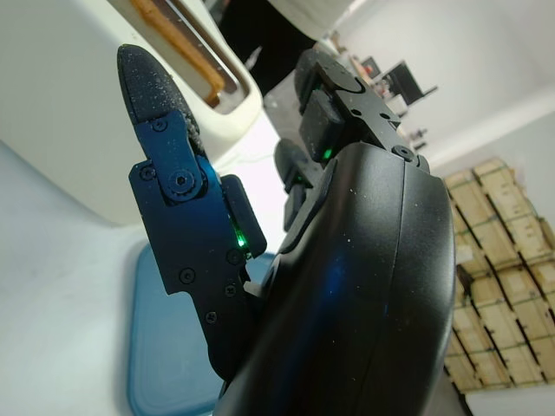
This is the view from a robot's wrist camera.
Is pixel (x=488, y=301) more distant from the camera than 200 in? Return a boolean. false
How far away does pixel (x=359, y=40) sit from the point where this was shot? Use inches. 137
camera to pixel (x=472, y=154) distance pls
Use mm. 3318
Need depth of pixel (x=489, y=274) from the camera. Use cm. 314
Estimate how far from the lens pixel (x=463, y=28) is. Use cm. 300
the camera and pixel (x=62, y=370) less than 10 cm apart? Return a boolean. false
